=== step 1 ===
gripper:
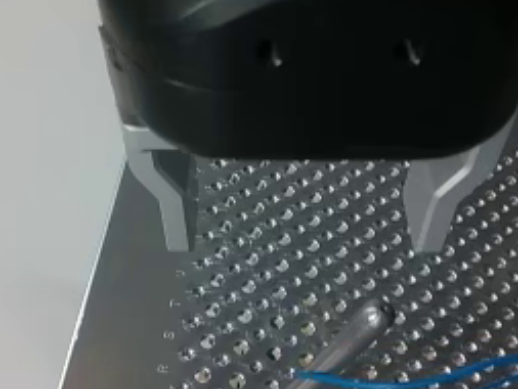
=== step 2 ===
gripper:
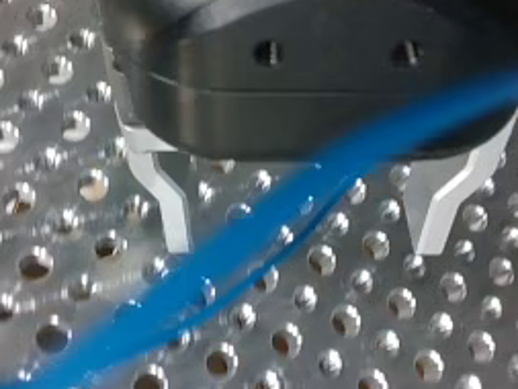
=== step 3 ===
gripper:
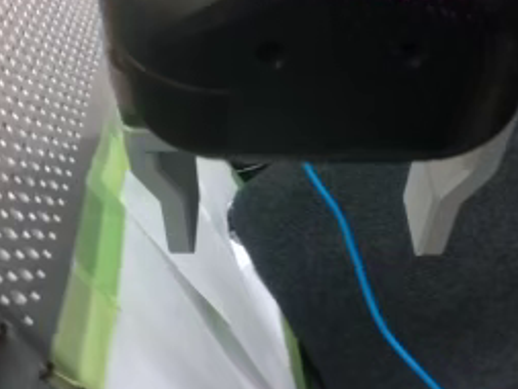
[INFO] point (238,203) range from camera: 37.5 inches
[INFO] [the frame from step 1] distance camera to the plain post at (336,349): 9.4 inches
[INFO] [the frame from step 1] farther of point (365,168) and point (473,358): point (365,168)
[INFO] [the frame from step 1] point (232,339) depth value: 14.4 inches
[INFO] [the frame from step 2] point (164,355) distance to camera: 6.5 inches
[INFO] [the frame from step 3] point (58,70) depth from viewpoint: 22.4 inches
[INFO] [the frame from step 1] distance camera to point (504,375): 15.6 inches
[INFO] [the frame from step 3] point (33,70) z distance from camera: 20.7 inches
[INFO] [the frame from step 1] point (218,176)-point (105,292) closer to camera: point (105,292)
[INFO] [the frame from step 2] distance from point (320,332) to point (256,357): 0.8 inches
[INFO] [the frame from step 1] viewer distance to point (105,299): 14.1 inches
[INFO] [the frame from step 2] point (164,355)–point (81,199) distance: 2.0 inches
